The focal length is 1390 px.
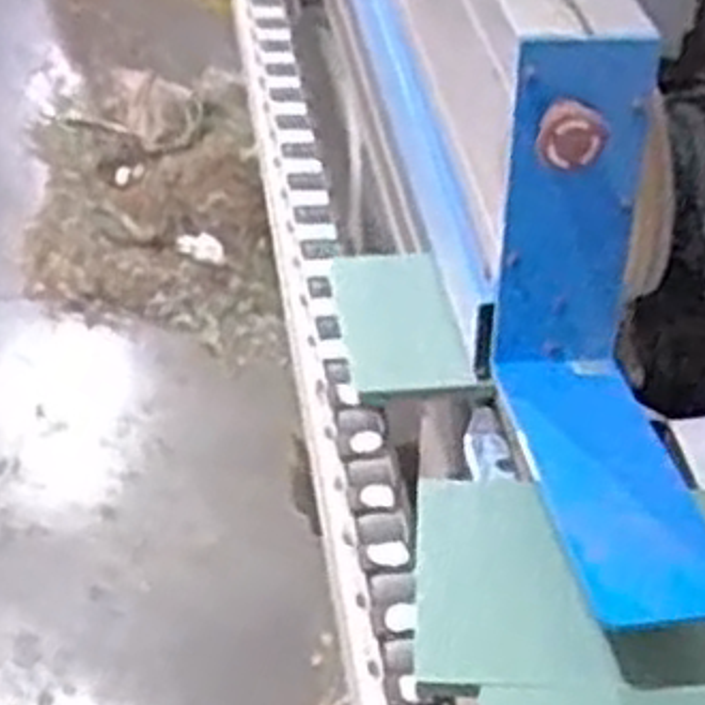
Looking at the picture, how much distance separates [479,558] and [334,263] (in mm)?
323

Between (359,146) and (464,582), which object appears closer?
(464,582)

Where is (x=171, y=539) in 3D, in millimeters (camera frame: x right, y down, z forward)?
(-261, 273, 2041)

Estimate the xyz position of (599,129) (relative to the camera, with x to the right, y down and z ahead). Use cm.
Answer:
(13.3, -12.0, 75.5)

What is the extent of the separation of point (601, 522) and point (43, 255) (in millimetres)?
2032

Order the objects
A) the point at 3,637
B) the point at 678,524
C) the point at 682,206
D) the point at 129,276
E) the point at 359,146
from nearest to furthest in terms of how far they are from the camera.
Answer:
the point at 678,524
the point at 682,206
the point at 359,146
the point at 3,637
the point at 129,276

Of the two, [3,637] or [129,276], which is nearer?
[3,637]

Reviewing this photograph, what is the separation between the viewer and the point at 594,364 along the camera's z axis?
0.872 meters

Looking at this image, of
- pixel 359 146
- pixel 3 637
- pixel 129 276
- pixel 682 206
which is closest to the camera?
pixel 682 206

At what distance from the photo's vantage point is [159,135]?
2.776m

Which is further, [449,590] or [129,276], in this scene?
[129,276]

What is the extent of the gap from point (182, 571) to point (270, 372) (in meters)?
0.439

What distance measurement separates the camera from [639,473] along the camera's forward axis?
77.7 centimetres

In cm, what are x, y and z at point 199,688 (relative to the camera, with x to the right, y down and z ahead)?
(-20.0, 44.0, 181.5)

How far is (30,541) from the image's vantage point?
2.099m

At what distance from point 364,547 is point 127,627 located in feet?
3.850

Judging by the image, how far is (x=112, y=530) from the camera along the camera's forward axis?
2.098m

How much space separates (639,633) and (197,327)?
1844 mm

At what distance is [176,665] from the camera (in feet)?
6.037

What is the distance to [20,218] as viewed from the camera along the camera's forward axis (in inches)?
109.56

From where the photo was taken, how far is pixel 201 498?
210.9 cm

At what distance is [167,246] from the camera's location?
2.550 meters

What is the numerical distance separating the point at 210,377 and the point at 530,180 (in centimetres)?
158.4
